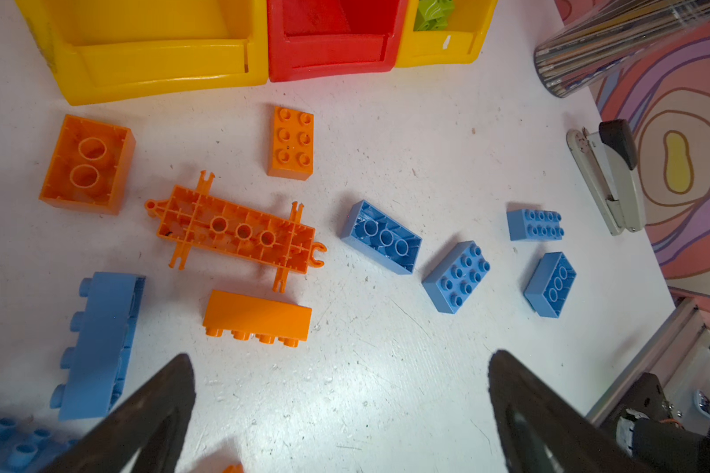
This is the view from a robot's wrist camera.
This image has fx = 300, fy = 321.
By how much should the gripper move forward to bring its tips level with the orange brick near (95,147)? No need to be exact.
11 centimetres
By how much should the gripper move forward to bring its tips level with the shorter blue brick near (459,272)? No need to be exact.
15 centimetres
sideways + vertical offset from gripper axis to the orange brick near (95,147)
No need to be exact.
14 centimetres left, 4 centimetres up
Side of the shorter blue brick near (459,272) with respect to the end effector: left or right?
right
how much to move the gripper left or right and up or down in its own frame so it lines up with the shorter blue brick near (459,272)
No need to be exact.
11 centimetres right, 8 centimetres down
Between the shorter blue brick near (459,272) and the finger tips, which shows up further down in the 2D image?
the finger tips
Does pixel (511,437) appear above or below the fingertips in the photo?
below
